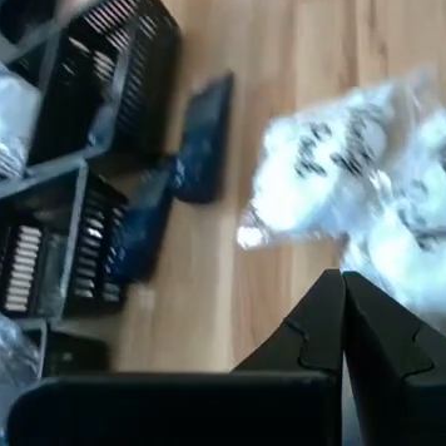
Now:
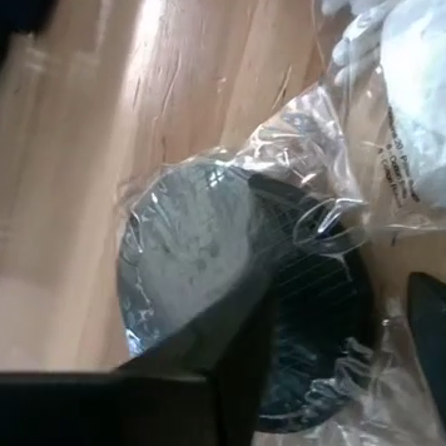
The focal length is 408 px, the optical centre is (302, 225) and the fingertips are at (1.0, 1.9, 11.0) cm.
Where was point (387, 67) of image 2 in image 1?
[377, 262]
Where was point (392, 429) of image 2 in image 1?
out of view
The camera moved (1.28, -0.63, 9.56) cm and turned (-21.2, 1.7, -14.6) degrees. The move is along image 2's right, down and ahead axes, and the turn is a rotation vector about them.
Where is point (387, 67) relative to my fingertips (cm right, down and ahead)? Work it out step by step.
In image 1: (377, 262)
Lens distortion: small
Without the rotation = (377, 262) rotated by (21.2, -1.7, 14.6) degrees = (374, 127)
Parallax in y = 127 - 67 = 60 px
Pixels from centre = 127 - 225 = -98 px
Depth = (focal length * move down - pixels from centre * move ahead) / parallax = (408 * (-0.63) - (-98) * 9.56) / 60 = (-257.04 - (-936.88)) / 60 = 679.84 / 60 = 11.3 cm
Right of the camera = (x - centre x) * depth / focal length = (387 - 302) * 11.3 / 408 = 2.4 cm
Down from the camera = (y - centre y) * depth / focal length = (67 - 225) * 11.3 / 408 = -4.4 cm
Offset = (right, down, depth) - fingertips = (2.4, -4.4, 11.3) - (1.0, 1.9, 11.0) = (1.4, -6.3, 0.3) cm
Is that point where the fingertips would close? no
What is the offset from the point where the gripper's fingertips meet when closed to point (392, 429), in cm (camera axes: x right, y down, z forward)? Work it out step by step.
In image 1: out of view, so can't triangulate
Estimated depth: about 12.1 cm
Right of the camera = (x - centre x) * depth / focal length = (392 - 302) * 12.1 / 408 = 2.7 cm
Down from the camera = (y - centre y) * depth / focal length = (429 - 225) * 12.1 / 408 = 6.0 cm
Offset = (right, down, depth) - fingertips = (2.7, 6.0, 12.1) - (1.0, 1.9, 11.0) = (1.7, 4.1, 1.1) cm
Is that point where the fingertips would close? no
